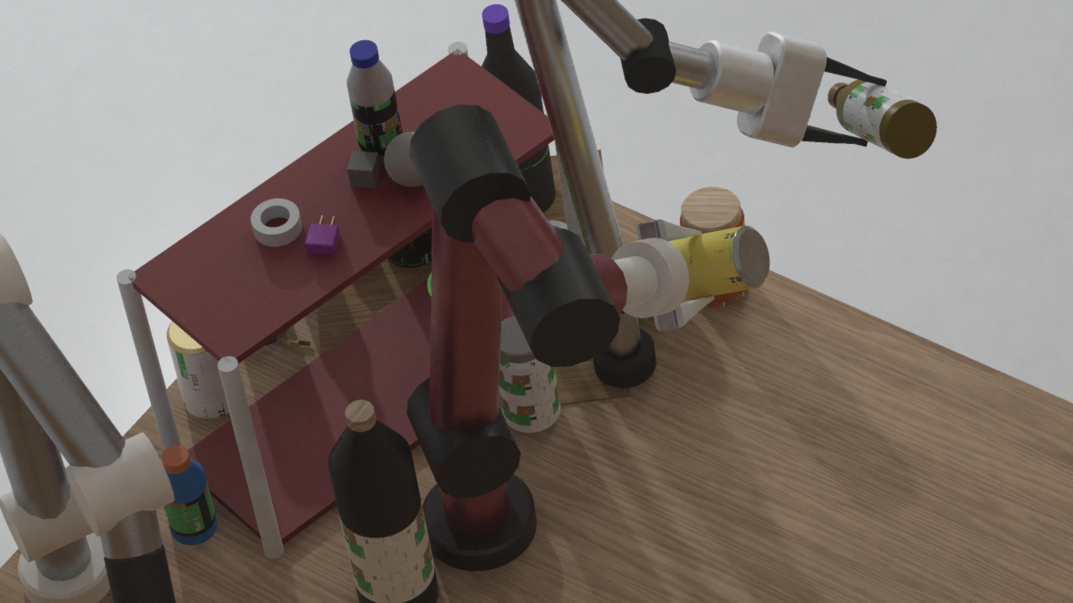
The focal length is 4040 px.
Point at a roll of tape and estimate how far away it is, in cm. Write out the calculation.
Location: (271, 213)
Opposite edges: (252, 228), (299, 217)
Size in pixels = √((299 - 252)² + (228 - 217)²) = 48 px
Real size ≈ 5.2 cm
Depth = focal length × real size / size in pixels = 4040 × 5.2 / 48 = 437.7 cm
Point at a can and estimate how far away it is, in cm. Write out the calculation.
Location: (724, 261)
Opposite edges: (688, 269), (768, 253)
Size in pixels = √((768 - 688)² + (269 - 253)²) = 82 px
Real size ≈ 8.6 cm
Depth = focal length × real size / size in pixels = 4040 × 8.6 / 82 = 423.7 cm
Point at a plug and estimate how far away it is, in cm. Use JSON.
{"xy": [322, 238], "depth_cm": 428.6}
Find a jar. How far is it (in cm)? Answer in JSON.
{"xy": [526, 383], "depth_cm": 444.5}
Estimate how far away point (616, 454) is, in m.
4.49
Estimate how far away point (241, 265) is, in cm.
429.5
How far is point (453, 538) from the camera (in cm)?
438.6
